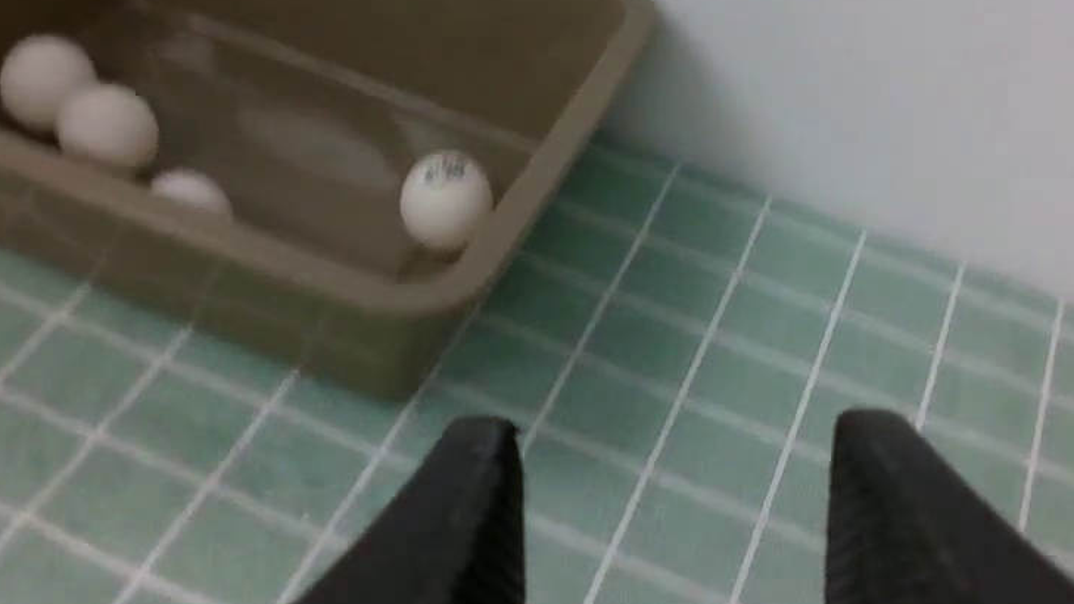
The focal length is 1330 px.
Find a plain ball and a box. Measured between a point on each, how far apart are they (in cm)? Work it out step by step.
Plain ball: at (47, 71), depth ≈ 59.8 cm
Box: at (342, 34), depth ≈ 65.7 cm
Offset in the image plane ≈ 12.0 cm
Depth offset = 65.7 - 59.8 = 5.9 cm
Total distance = √(offset in the image plane² + depth offset²) = √(12.0² + 5.9²) = 13.4 cm
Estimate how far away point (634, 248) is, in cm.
64.7
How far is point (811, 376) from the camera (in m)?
0.603
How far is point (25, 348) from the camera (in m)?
0.549
